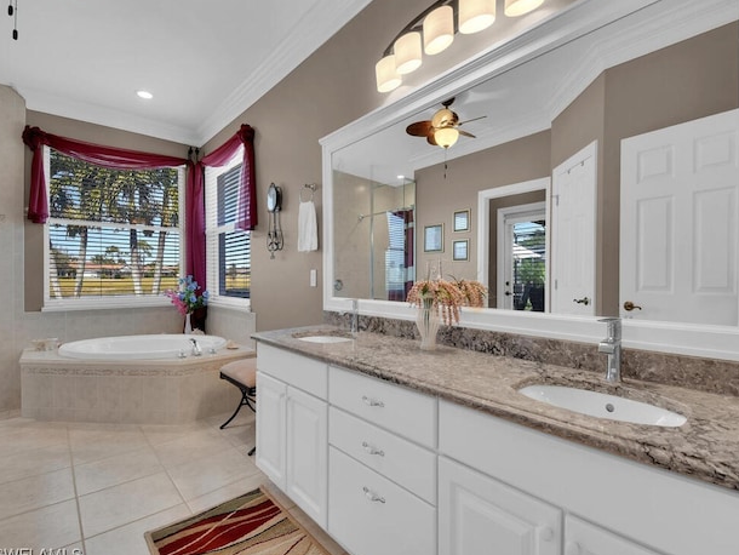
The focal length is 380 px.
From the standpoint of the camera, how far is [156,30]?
8.61 feet

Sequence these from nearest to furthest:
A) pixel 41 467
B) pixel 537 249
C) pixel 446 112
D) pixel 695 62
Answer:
1. pixel 695 62
2. pixel 537 249
3. pixel 446 112
4. pixel 41 467

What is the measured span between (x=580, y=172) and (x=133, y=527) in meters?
2.42

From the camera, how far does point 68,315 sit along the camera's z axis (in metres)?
3.64

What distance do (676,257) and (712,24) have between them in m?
0.65

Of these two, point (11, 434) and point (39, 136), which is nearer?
point (11, 434)

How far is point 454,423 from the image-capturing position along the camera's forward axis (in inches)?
41.6

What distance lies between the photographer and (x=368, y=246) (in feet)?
7.33

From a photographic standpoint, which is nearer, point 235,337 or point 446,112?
point 446,112

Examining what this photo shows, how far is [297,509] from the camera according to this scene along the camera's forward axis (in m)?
1.93

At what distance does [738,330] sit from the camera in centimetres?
99

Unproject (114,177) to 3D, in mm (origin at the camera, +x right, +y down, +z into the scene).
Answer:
(-2583, -1012, 3928)

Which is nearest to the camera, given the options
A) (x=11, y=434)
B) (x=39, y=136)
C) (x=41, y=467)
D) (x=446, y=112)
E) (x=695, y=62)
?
(x=695, y=62)

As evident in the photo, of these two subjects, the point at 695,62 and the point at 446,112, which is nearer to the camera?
the point at 695,62

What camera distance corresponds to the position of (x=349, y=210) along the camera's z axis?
93.6 inches

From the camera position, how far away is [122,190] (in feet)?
13.1

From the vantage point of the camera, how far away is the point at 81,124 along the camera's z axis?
372 centimetres

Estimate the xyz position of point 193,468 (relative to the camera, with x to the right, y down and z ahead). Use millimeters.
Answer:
(-1068, 1160, 2323)

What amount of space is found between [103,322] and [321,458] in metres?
3.34

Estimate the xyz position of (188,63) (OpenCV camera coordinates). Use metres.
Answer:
(-1.41, -1.67, 3.02)

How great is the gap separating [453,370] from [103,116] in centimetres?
427

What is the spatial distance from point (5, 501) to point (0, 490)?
0.49ft

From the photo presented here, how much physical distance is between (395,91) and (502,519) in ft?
6.41
